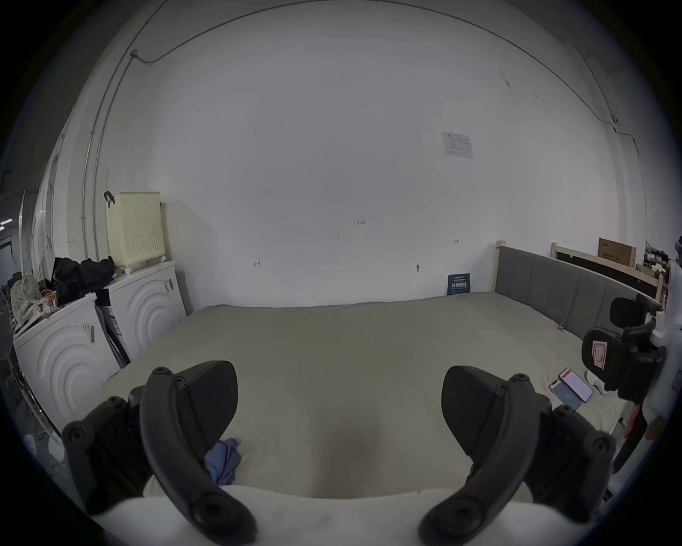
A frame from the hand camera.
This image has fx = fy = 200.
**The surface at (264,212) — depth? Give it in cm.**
The surface at (264,212) sits about 107.9 centimeters away.

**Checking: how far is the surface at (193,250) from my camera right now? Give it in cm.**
Close to 112.7 centimeters.

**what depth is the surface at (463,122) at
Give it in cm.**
Around 92.9 centimeters.

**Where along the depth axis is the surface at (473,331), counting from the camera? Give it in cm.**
Maybe 72.6 centimeters.

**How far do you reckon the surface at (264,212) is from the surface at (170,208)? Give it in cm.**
77.5 centimeters

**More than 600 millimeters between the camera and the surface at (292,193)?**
yes

